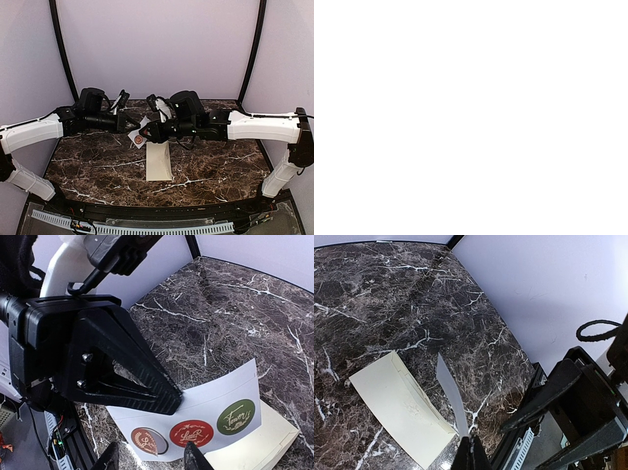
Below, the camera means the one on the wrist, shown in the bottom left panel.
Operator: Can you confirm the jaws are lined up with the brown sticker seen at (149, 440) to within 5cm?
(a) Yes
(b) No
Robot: a
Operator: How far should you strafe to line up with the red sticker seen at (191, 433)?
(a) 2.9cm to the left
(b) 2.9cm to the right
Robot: b
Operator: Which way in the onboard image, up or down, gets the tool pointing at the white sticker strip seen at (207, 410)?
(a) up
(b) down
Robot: a
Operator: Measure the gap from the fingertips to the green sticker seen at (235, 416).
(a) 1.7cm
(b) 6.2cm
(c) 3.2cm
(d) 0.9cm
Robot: b
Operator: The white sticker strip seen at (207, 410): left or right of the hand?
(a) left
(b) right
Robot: b
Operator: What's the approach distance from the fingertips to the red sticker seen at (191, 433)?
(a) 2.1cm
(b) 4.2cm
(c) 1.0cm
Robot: a
